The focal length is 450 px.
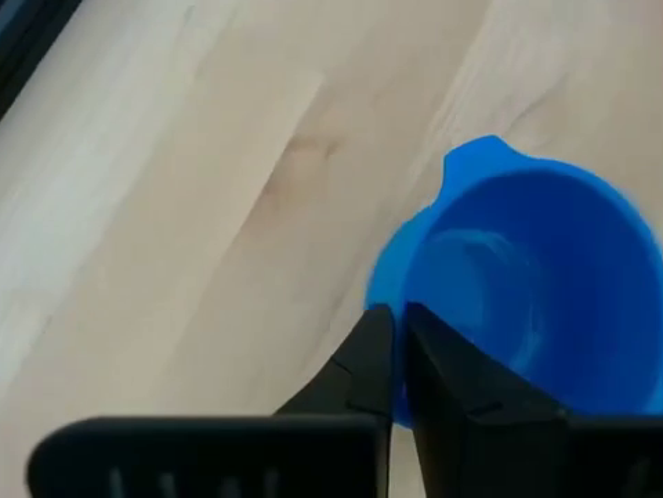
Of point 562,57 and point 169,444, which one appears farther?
point 562,57

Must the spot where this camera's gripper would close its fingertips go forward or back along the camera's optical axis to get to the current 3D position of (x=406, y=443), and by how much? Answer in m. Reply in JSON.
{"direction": "forward", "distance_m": 0.041}

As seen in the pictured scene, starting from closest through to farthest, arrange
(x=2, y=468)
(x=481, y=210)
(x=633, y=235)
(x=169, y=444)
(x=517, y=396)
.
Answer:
(x=169, y=444)
(x=517, y=396)
(x=633, y=235)
(x=481, y=210)
(x=2, y=468)

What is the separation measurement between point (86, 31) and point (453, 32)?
15.3 centimetres

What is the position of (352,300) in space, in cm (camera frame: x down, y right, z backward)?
(1.9, 0.8, -16.1)

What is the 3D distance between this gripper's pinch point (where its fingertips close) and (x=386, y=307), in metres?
0.009

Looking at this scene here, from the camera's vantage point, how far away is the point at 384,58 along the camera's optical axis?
18.0 cm

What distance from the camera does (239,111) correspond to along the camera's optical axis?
0.179m

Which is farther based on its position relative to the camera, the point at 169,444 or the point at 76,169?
the point at 76,169

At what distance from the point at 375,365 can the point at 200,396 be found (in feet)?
0.343

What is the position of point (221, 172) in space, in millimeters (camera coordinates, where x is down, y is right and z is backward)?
(-29, -42, -175)

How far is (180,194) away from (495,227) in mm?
116

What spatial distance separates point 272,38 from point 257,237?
0.084 metres

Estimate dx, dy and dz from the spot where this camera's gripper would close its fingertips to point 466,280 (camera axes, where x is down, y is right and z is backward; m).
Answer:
(-0.010, 0.027, -0.033)

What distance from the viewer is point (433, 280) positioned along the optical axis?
0.464 ft

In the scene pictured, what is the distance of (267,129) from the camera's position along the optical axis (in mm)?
177

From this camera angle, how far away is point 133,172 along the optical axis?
17.7cm

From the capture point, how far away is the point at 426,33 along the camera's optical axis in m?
0.181

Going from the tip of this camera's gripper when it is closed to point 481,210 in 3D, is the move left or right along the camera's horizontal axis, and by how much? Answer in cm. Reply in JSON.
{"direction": "right", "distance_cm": 2.9}

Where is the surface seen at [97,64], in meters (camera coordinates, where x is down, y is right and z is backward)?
(-0.076, -0.096, -0.189)

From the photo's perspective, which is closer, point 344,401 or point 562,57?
point 344,401

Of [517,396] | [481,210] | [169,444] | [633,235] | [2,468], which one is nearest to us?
[169,444]

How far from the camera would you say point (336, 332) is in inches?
6.25

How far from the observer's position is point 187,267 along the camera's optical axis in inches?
6.62

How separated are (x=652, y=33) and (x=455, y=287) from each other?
0.138m

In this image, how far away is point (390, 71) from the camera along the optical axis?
0.178 meters

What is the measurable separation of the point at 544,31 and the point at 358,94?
3.19 inches
